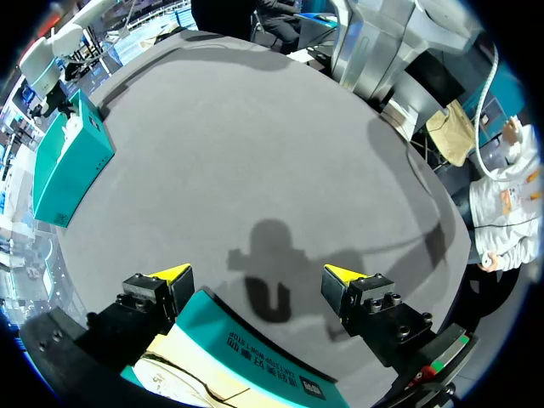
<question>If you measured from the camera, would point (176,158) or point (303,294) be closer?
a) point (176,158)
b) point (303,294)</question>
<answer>b) point (303,294)</answer>
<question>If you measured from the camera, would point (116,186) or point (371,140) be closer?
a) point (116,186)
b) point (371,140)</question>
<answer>a) point (116,186)</answer>
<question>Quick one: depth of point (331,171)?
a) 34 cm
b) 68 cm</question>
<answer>a) 34 cm</answer>
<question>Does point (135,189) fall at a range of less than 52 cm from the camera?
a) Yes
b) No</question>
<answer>a) Yes</answer>
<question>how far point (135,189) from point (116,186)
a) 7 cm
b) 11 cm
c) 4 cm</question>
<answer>a) 7 cm</answer>
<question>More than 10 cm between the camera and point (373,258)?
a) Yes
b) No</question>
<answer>a) Yes</answer>
